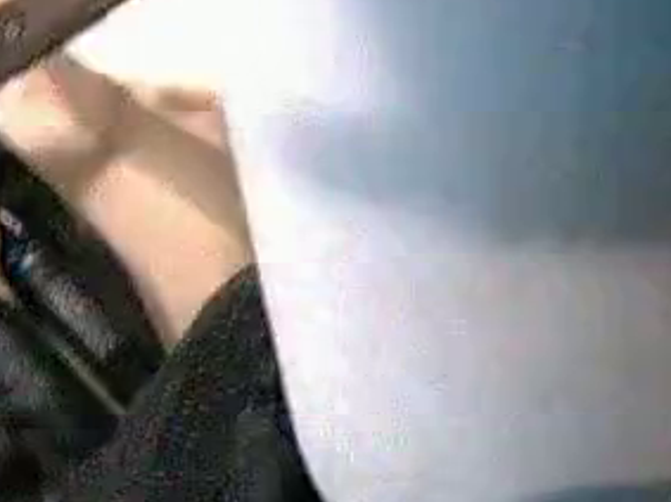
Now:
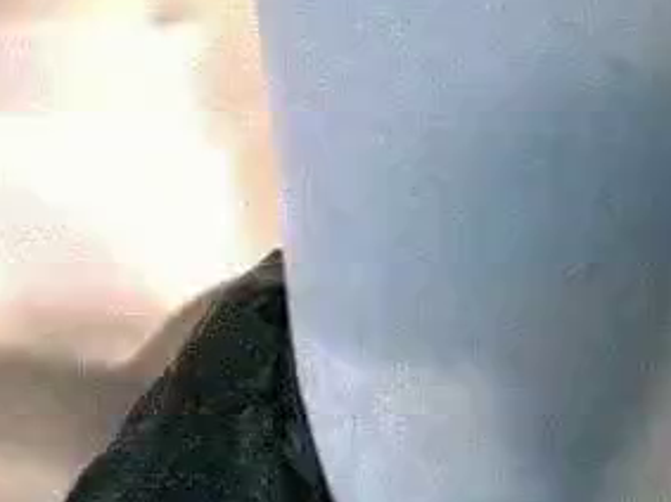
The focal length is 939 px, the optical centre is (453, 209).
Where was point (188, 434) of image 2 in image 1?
on the gripper
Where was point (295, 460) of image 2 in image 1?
on the gripper
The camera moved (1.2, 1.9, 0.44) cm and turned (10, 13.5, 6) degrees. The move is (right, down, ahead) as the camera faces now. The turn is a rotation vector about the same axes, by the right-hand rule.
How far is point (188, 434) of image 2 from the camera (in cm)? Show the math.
Same point in image 1: it moves with the camera, so can't triangulate
Estimated depth: about 7.2 cm
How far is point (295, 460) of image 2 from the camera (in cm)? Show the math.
Same point in image 1: it moves with the camera, so can't triangulate
Estimated depth: about 7.4 cm
